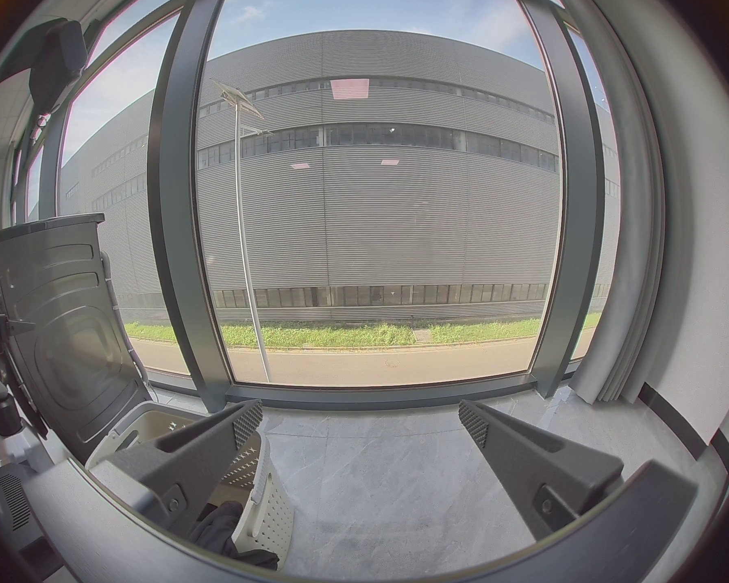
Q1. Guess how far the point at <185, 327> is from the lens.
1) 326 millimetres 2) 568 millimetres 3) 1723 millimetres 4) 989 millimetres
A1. 2)

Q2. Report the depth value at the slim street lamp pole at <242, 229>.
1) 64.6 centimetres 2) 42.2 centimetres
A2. 1)

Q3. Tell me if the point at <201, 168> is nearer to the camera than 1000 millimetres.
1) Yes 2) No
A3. 1)

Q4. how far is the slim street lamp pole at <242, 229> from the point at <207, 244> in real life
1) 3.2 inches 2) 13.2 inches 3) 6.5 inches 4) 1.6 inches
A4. 3)

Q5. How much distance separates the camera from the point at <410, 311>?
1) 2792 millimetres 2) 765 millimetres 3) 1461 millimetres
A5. 2)

